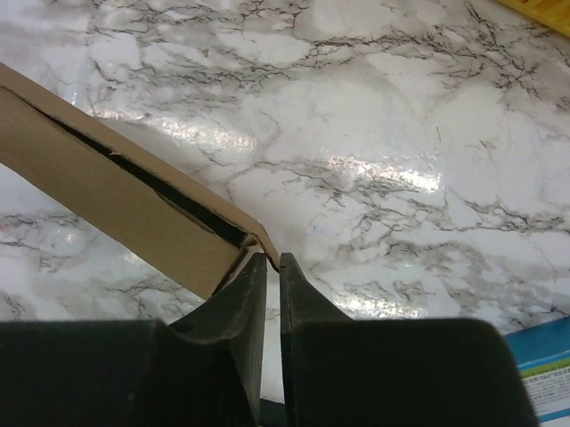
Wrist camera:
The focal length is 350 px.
[request] The spot at column 51, row 284 — depth, in centimeters? Round it. Tell me briefly.
[reply] It's about 30 cm away.
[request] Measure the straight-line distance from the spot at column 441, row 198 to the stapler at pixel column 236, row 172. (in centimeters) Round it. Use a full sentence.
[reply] I'd need a view that shows the stapler, and this one doesn't.
[request] Find the blue packet. Give the pixel, then the depth in centimeters.
[reply] column 539, row 374, 25 cm
